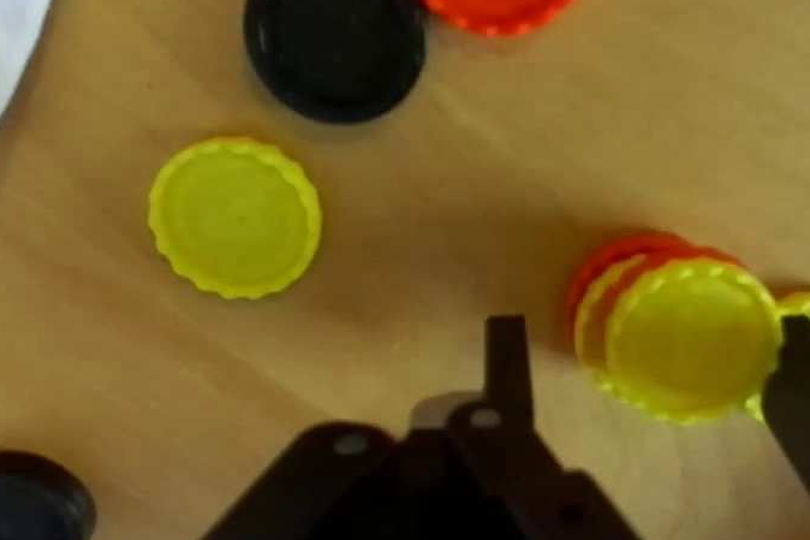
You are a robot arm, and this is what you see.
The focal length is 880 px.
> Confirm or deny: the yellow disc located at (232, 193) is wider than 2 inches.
no
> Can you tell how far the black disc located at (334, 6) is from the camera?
about 5.9 inches
